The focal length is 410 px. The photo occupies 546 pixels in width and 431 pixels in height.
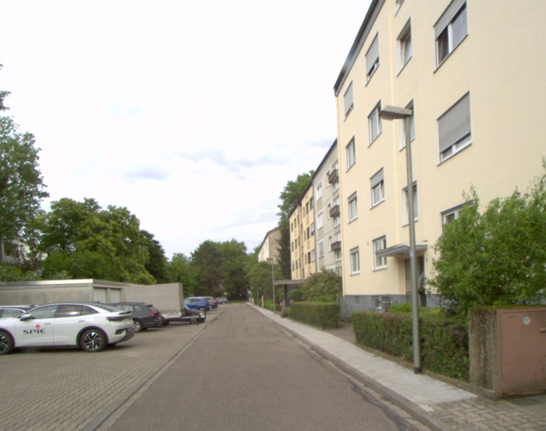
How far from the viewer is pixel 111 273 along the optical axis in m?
42.7

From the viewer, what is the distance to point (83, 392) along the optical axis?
287 inches

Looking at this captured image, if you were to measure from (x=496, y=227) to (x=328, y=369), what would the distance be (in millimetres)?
4553

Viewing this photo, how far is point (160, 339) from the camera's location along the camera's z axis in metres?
16.2

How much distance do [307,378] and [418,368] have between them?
7.14 ft

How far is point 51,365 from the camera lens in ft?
35.5

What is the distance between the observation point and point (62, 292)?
70.9ft

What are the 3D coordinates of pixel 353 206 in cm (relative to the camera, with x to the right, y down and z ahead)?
(437, -39, 2250)

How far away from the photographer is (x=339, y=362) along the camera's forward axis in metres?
8.97

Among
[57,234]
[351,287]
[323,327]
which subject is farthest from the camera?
[57,234]

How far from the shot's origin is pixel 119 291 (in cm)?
2700

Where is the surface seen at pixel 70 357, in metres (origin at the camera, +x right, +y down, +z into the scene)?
(-6.19, 4.34, 12.07)

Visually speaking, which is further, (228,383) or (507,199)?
(507,199)

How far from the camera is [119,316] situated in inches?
499

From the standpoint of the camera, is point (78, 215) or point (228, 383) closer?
point (228, 383)

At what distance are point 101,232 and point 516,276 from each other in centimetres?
4688

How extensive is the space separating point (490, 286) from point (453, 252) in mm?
881

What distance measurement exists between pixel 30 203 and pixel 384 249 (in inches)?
1578

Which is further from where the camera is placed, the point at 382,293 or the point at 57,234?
the point at 57,234

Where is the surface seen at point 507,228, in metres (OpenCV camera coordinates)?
(3.36, 0.20, 5.88)

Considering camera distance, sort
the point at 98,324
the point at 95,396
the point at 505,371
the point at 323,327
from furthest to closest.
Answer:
the point at 323,327
the point at 98,324
the point at 95,396
the point at 505,371

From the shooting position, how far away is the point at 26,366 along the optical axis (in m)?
10.8

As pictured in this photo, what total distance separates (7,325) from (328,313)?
34.9ft
